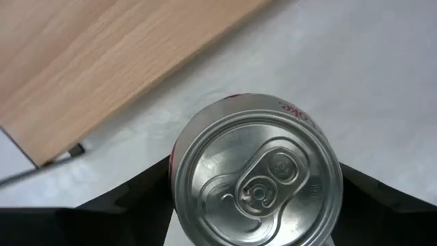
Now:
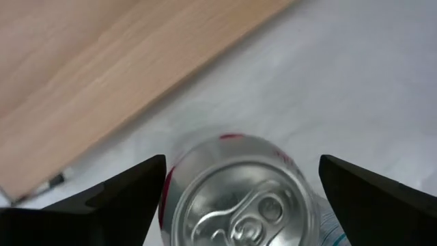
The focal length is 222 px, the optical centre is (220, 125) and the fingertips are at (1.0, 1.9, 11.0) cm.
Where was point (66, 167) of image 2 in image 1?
[83, 139]
